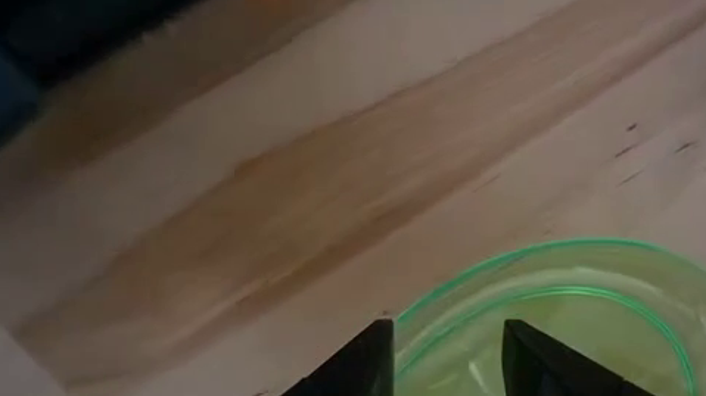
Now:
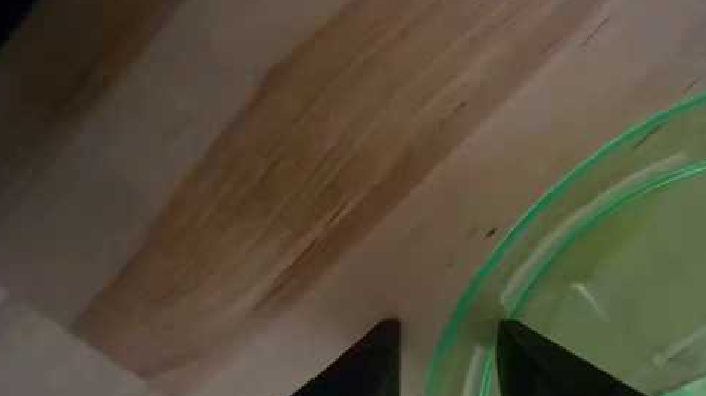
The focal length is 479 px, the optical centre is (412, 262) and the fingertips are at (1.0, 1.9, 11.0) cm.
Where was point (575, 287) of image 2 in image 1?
[468, 368]
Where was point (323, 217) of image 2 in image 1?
[262, 276]
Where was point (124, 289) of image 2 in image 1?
[75, 308]
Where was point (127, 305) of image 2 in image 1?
[73, 322]
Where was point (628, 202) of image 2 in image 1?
[496, 309]
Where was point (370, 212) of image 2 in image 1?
[300, 280]
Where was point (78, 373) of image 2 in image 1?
[7, 376]
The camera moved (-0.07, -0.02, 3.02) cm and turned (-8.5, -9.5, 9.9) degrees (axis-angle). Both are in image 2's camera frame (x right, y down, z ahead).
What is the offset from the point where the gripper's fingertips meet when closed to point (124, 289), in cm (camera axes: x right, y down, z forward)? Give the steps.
Same point in image 1: (75, 308)
Lens distortion: small
Corrected for the turn = (75, 308) rotated by (8.5, 9.5, -9.9) degrees = (190, 281)
Parallax in x = 190 - 124 = 66 px
Pixels from centre = 190 - 412 = -222 px
Depth = (focal length × move right - pixels from centre × move ahead) / parallax = (479 × (-0.07) - (-222) × 3.02) / 66 = (-33.53 - (-670.44)) / 66 = 636.91 / 66 = 9.7 cm
Right of the camera = (x - centre x) × depth / focal length = (124 - 412) × 9.7 / 479 = -5.8 cm
Down from the camera = (y - centre y) × depth / focal length = (289 - 262) × 9.7 / 479 = 0.5 cm
Offset = (right, down, depth) - fingertips = (-5.8, 0.5, 9.7) - (1.0, 1.9, 11.0) = (-6.8, -1.4, -1.3) cm
Between the fingers? no
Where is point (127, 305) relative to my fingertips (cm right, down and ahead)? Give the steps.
Same point in image 1: (73, 322)
Lens distortion: small
Corrected for the turn = (73, 322) rotated by (8.5, 9.5, -9.9) degrees = (192, 293)
Parallax in x = 192 - 127 = 65 px
Pixels from centre = 192 - 412 = -220 px
Depth = (focal length × move right - pixels from centre × move ahead) / parallax = (479 × (-0.07) - (-220) × 3.02) / 65 = (-33.53 - (-664.4)) / 65 = 630.87 / 65 = 9.7 cm
Right of the camera = (x - centre x) × depth / focal length = (127 - 412) × 9.7 / 479 = -5.8 cm
Down from the camera = (y - centre y) × depth / focal length = (305 - 262) × 9.7 / 479 = 0.9 cm
Offset = (right, down, depth) - fingertips = (-5.8, 0.9, 9.7) - (1.0, 1.9, 11.0) = (-6.8, -1.0, -1.3) cm
Between the fingers? no
